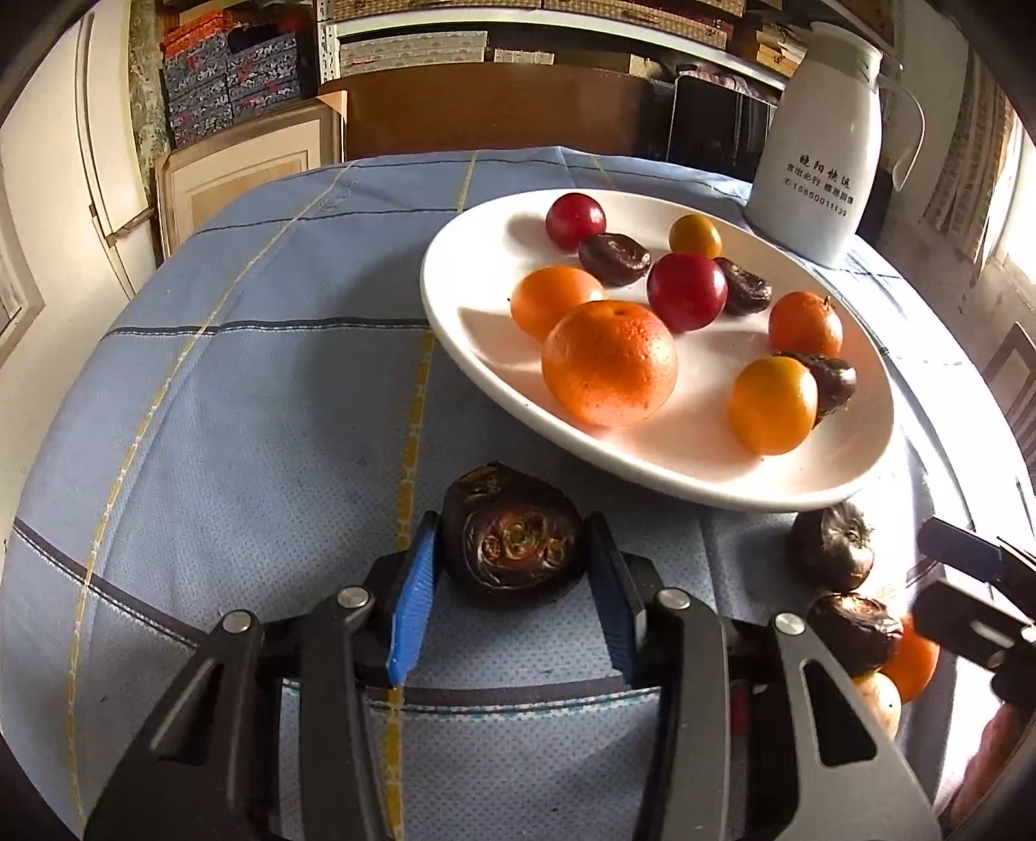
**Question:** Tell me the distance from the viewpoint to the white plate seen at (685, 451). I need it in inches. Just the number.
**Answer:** 5.5

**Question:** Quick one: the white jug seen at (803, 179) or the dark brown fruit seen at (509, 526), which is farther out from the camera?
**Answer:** white jug

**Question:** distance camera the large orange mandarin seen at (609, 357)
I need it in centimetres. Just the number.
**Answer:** 11.5

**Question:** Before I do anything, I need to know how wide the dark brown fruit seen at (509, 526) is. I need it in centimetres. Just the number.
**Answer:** 3.8

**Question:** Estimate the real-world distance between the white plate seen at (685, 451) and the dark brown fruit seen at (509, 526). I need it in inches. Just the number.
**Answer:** 3.0

